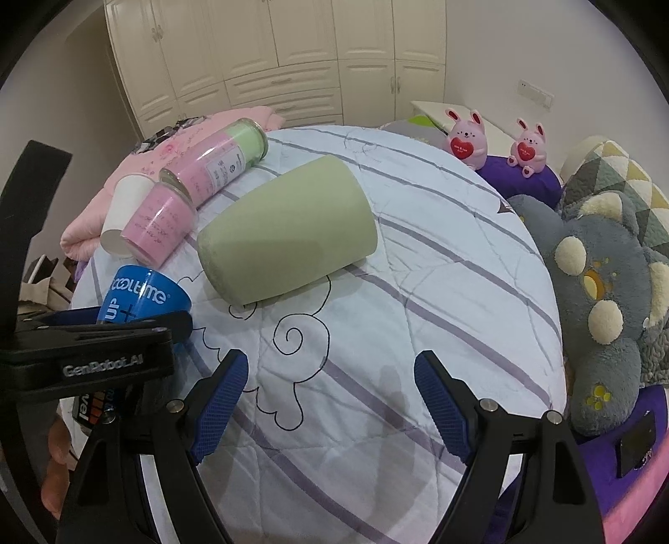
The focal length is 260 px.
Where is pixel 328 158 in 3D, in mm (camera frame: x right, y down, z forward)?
(-1, -82, 151)

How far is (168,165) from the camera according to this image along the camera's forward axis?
0.724ft

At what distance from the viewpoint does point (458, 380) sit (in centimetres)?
8.5

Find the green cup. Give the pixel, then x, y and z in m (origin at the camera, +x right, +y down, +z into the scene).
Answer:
[289,230], at (-0.022, -0.031, 0.140)

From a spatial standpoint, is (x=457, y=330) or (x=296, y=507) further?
(x=457, y=330)

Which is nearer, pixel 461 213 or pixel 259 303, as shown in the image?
pixel 259 303

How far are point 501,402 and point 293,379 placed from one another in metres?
0.13

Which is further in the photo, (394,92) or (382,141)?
(394,92)

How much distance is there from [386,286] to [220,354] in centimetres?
12.1

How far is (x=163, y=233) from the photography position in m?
0.20

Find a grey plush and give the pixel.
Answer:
[602, 301]

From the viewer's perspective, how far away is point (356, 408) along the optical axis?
0.428 feet

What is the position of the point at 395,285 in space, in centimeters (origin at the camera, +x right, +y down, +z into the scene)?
(4.6, -0.1, 17.6)

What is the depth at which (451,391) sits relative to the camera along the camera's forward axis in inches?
3.11

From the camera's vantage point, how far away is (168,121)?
1375 millimetres

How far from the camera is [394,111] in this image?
1545 mm

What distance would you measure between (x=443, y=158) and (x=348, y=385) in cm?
29.5

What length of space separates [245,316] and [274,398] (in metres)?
0.06

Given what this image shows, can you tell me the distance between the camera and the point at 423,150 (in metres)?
0.29
